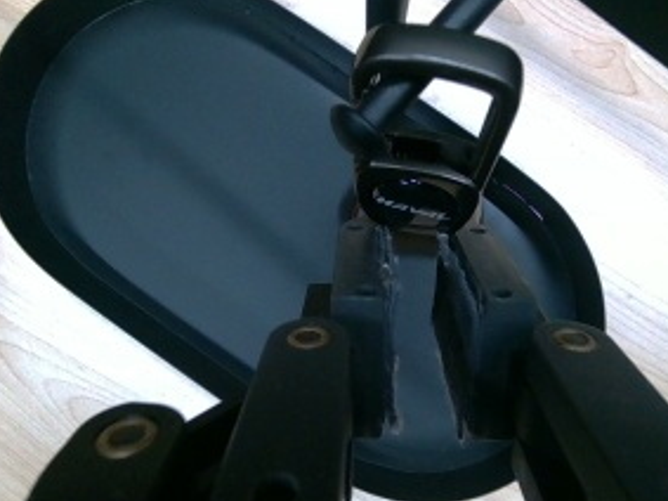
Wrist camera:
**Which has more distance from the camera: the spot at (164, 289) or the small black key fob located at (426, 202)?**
spot at (164, 289)

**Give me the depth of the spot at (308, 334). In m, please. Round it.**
0.08

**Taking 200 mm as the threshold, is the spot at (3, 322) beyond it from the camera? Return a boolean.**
True

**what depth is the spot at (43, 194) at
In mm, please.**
256

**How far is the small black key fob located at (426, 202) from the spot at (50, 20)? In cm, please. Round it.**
22

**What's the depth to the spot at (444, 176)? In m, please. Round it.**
0.09

